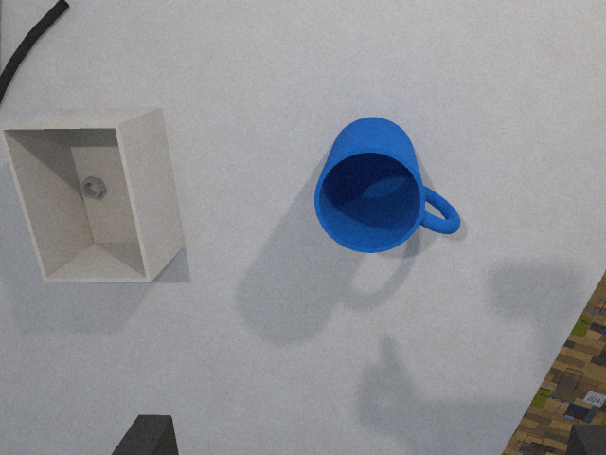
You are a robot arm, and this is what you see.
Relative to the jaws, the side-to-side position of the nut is 9.4 in left.
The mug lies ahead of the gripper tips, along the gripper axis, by 11.8 in.
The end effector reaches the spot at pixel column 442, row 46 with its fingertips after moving 2.0 in right, 3.0 in up and 12.0 in forward.
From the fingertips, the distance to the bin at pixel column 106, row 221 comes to 15.3 in.
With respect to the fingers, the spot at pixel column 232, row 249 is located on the left.
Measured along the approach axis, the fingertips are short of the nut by 11.8 in.
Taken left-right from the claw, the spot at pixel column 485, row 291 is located 4.0 in right.
